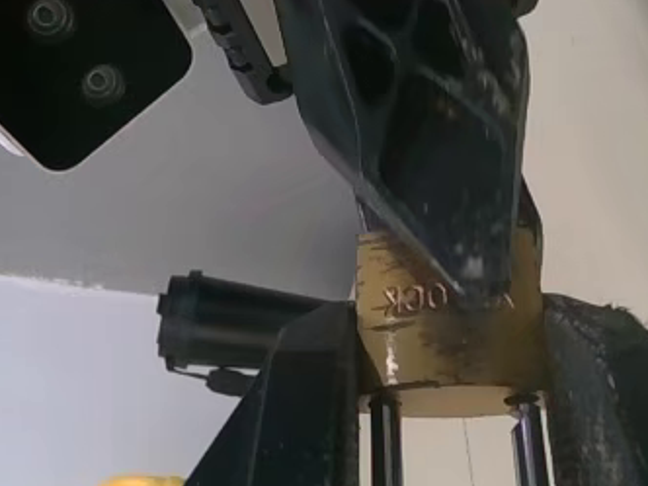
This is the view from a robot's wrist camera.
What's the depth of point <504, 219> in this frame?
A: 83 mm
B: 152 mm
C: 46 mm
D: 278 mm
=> A
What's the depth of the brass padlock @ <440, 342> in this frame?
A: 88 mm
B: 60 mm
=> A
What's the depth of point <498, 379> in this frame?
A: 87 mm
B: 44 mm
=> A
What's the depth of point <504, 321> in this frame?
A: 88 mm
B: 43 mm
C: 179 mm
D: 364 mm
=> A
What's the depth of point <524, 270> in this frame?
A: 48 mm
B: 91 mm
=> B
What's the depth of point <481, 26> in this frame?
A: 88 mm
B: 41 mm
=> A
